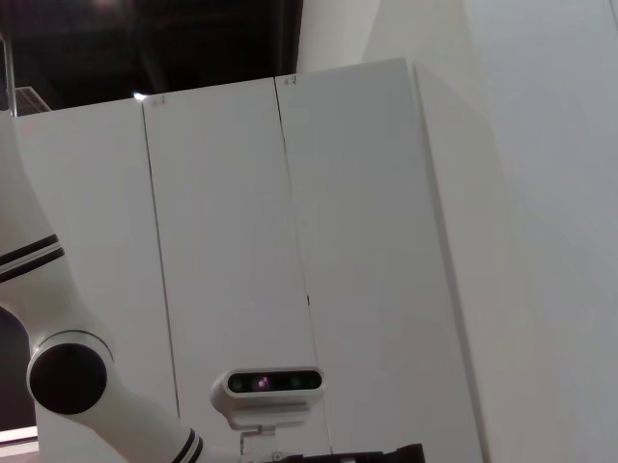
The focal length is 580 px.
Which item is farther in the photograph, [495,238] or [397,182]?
[397,182]

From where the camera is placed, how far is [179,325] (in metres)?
1.337

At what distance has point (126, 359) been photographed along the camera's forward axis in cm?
133.0

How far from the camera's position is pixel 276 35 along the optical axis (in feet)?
9.167

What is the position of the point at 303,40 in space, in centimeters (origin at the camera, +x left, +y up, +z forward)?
(5.3, 89.2, 270.3)

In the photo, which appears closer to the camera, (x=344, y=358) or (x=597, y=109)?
(x=597, y=109)

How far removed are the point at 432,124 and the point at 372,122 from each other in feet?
0.489

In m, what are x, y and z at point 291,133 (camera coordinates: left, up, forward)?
(0.058, 0.240, 1.401)

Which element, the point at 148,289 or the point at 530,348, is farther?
the point at 148,289

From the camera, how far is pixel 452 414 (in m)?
1.267

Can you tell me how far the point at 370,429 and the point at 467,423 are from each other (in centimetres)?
20.8

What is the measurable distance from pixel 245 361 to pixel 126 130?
625 millimetres

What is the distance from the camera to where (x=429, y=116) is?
132.3 cm

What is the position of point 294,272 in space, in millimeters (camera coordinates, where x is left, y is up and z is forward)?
(49, -90, 1341)

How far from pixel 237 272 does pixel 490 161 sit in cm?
61.6

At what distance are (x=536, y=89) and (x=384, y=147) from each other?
0.527 metres

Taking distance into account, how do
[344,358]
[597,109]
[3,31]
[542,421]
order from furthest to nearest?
[3,31]
[344,358]
[542,421]
[597,109]

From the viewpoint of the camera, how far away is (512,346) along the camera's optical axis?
1074 mm

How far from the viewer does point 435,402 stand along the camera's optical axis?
1.273 meters

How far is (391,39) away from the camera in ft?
4.942

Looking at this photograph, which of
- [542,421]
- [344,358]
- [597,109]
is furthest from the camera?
[344,358]

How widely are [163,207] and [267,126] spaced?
0.315 meters

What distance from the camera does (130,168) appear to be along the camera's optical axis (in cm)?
140.8
